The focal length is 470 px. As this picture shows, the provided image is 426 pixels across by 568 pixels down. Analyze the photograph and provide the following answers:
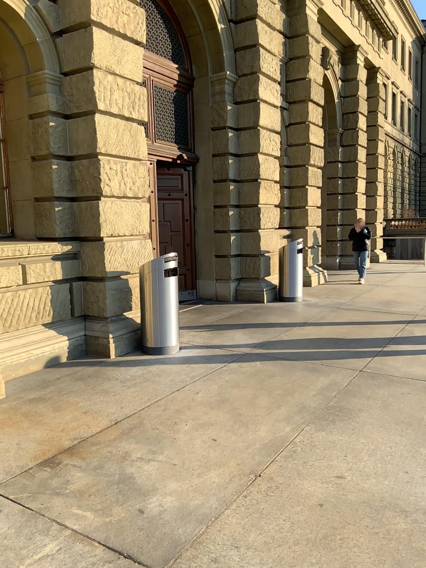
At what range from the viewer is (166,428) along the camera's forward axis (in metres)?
3.81

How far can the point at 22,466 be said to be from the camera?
3.20 metres

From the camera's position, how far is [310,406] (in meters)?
4.19

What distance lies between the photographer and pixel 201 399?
4.41 m

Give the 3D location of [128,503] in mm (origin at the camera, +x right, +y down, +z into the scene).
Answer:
(-494, 1338, 2789)

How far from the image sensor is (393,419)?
385 cm

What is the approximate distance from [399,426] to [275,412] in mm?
999

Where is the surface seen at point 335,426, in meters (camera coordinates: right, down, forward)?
(0.98, 1.19, 3.77)

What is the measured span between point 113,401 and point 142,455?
44.4 inches

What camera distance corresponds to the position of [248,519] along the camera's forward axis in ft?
8.65

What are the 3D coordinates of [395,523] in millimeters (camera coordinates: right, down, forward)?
(1000, 1344, 2574)

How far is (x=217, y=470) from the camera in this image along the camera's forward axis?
10.3 ft

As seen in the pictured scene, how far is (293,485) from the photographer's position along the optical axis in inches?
116

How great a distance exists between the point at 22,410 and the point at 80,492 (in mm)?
1535

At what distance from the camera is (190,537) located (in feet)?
8.20
